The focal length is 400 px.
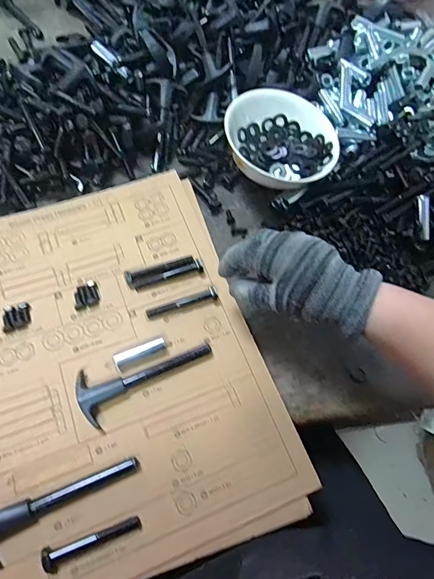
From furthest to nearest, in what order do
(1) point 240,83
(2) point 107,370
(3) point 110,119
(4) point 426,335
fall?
(1) point 240,83 > (3) point 110,119 > (2) point 107,370 > (4) point 426,335

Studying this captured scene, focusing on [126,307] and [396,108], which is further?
[396,108]

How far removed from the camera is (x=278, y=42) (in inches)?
23.40

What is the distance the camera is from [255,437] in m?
0.369

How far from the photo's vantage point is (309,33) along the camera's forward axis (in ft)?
1.887

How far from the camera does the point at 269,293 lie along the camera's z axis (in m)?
0.338

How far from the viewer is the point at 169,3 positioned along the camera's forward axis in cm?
57.4

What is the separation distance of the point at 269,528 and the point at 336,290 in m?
0.208

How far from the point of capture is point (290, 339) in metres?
0.429

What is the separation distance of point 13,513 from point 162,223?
1.018ft

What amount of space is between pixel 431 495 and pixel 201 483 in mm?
985

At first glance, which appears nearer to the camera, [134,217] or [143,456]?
[143,456]

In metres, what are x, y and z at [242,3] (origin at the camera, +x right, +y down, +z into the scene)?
(0.039, -0.432, 0.607)

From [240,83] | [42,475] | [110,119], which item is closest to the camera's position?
[42,475]

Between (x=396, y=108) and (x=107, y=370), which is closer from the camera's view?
(x=107, y=370)

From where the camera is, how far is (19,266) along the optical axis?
434mm

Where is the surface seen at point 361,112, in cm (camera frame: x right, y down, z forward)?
(18.2, -22.3, 50.8)

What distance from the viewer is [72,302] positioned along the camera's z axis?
418 millimetres

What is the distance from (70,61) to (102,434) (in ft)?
1.426

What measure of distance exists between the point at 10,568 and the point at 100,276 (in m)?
0.264

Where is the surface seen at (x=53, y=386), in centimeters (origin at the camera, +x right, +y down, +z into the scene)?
(-15.4, 9.2, 38.0)

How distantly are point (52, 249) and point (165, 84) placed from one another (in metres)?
0.270

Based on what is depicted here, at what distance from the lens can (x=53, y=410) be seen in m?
0.371
